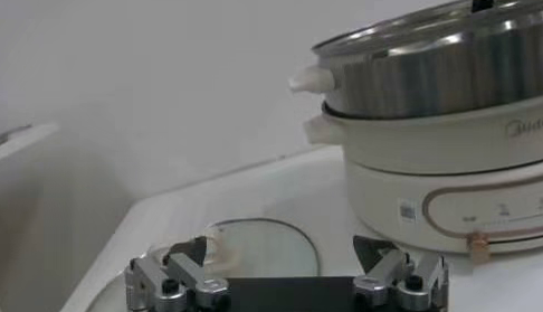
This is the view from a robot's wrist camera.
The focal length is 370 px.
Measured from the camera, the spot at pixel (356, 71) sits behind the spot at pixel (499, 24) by 7.5 centimetres.
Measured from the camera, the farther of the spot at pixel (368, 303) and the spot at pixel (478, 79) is the spot at pixel (478, 79).
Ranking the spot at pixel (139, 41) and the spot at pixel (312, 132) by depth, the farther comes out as the spot at pixel (139, 41).
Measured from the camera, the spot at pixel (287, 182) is 64.6 centimetres away.
